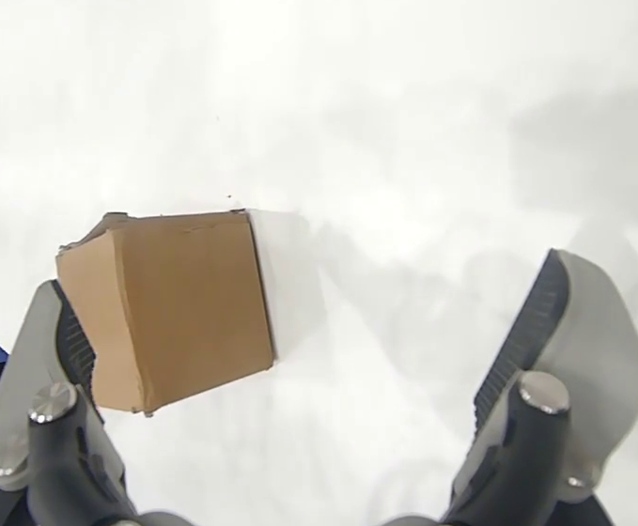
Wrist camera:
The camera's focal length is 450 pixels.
**Can you estimate how far pixel <65, 67> is from pixel <355, 108>?
A) 188 millimeters B) 339 millimeters C) 104 millimeters**
B

**Tell me the distance from the viewpoint to pixel <50, 371>.
A) 87 millimeters B) 60 millimeters C) 126 millimeters**
A

**Would you say pixel <241, 155> or pixel <65, 67> is farther from the camera?
A) pixel <65, 67> B) pixel <241, 155>**
A

**In the actual world, pixel <85, 300> is how far from pixel <50, 371>?
A) 57 millimeters B) 272 millimeters C) 124 millimeters**
C

**i need the depth for pixel <355, 108>
A) 202 millimeters B) 100 millimeters C) 411 millimeters D) 834 millimeters**
A

**How far away from the viewer does pixel <431, 502> sit?
A) 195 millimeters B) 117 millimeters C) 549 millimeters D) 328 millimeters**
A

**How far is pixel <85, 300> from where the picture was taken?
A) 199 millimeters B) 395 millimeters**
A

**What's the camera depth reading for pixel <385, 137>?
A) 735 millimeters B) 378 millimeters C) 195 millimeters**
C

